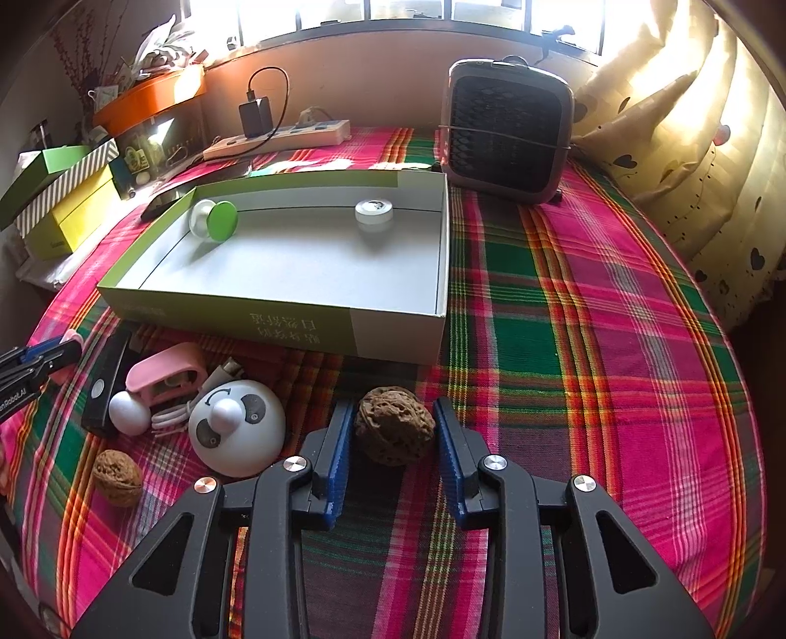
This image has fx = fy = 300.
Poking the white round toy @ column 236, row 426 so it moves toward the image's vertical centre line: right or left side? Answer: left
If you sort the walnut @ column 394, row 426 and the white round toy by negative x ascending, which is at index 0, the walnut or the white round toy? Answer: the walnut
